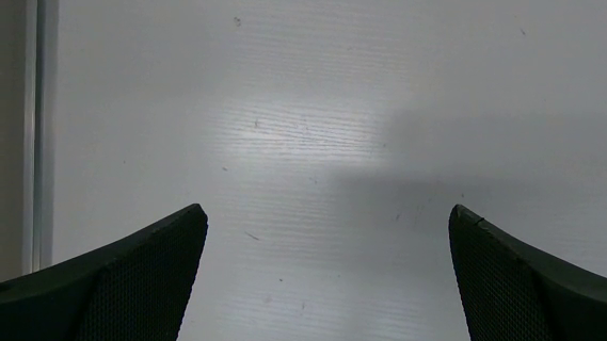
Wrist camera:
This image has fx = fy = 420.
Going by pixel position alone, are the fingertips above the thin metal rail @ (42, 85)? no
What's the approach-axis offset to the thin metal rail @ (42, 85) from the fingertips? ~19.3 cm
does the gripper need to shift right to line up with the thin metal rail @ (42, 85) no
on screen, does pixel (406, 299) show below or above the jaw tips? below
